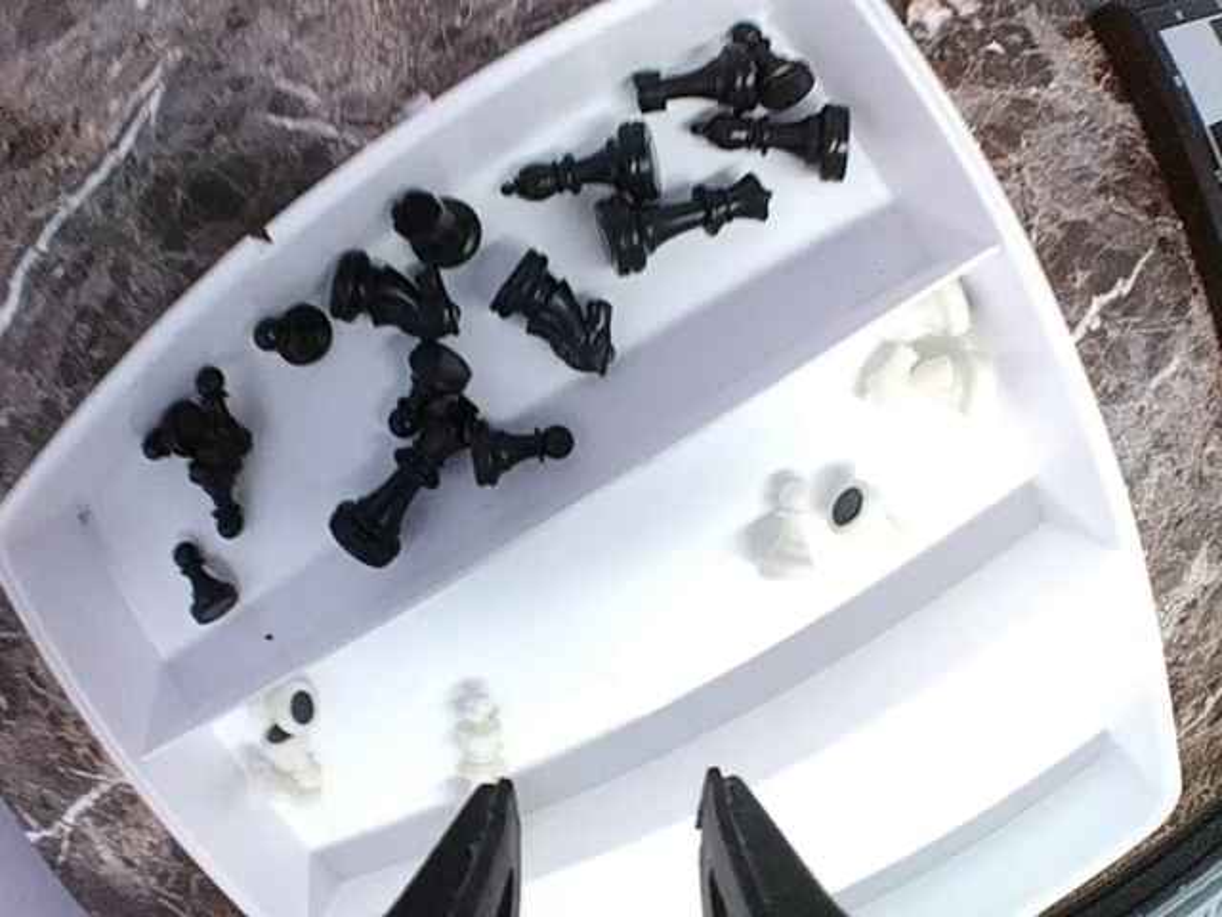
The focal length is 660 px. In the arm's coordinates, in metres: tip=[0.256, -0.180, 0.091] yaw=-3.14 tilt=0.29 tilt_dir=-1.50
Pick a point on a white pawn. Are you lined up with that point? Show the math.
White pawn: at (787, 562)
Going straight down, the gripper lands at: (614, 633)
Error right in the image: about 0.045 m
Error up in the image: about 0.018 m
Image right, in the arm's axes = (cos(yaw), sin(yaw)) = (cos(-3.14), sin(-3.14)) = (-1.000, -0.002)
Image up, in the arm's axes = (-sin(yaw), cos(yaw)) = (0.002, -1.000)
Move = error right * image right + error up * image up = 0.045 * (-1.000, -0.002) + 0.018 * (0.002, -1.000) = (-0.045, -0.018) m
Goal = tip + move = (0.256, -0.180) + (-0.045, -0.018) = (0.211, -0.198) m
Length of the move = sqrt((-0.045)^2 + (-0.018)^2) = 0.048 m
Lined up (within 0.02 m)? 0.048 >= 0.02, so no
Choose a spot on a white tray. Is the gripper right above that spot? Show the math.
White tray: at (944, 711)
Going straight down, the gripper lands at: (614, 633)
Error right in the image: about 0.098 m
Error up in the image: about -0.031 m
Image right, in the arm's axes = (cos(yaw), sin(yaw)) = (cos(-3.14), sin(-3.14)) = (-1.000, -0.002)
Image up, in the arm's axes = (-sin(yaw), cos(yaw)) = (0.002, -1.000)
Move = error right * image right + error up * image up = 0.098 * (-1.000, -0.002) + (-0.031) * (0.002, -1.000) = (-0.098, 0.031) m
Goal = tip + move = (0.256, -0.180) + (-0.098, 0.031) = (0.158, -0.149) m
Length of the move = sqrt((-0.098)^2 + 0.031^2) = 0.103 m
Lined up (within 0.02 m)? 0.103 >= 0.02, so no
